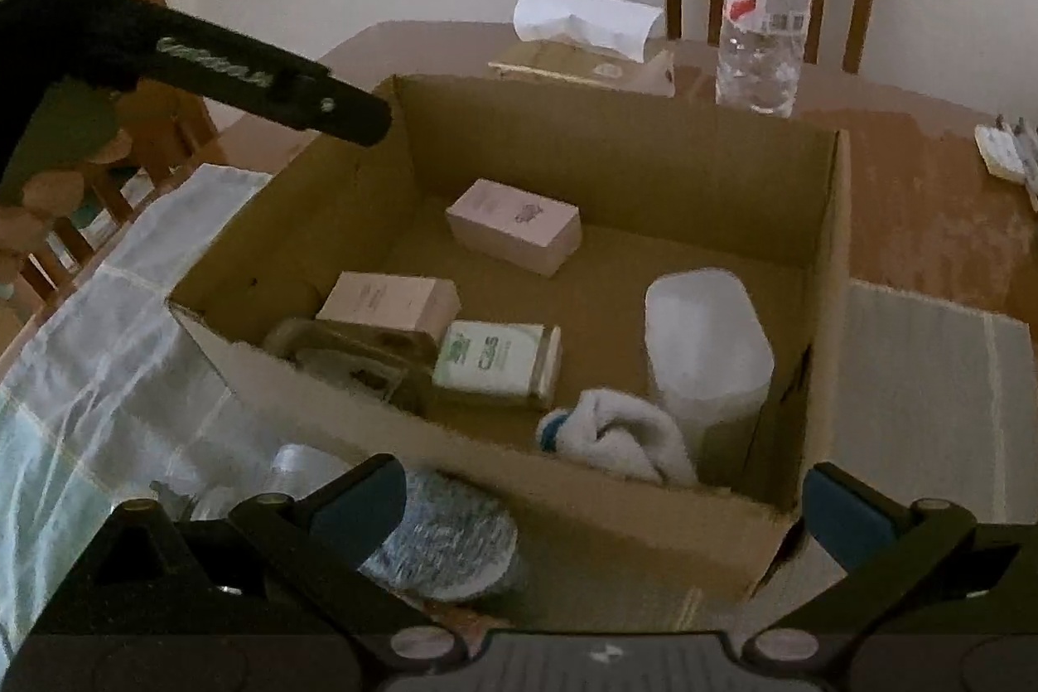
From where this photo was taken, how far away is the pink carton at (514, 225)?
About 37.1 cm from the camera.
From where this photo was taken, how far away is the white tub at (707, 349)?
About 23.9 cm from the camera.
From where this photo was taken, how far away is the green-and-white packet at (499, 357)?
About 31.6 cm from the camera.
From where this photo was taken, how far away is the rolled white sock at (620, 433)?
About 23.0 cm from the camera.
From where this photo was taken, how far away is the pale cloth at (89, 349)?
About 36.0 cm from the camera.
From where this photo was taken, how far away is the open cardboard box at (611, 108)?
About 33.5 cm from the camera.
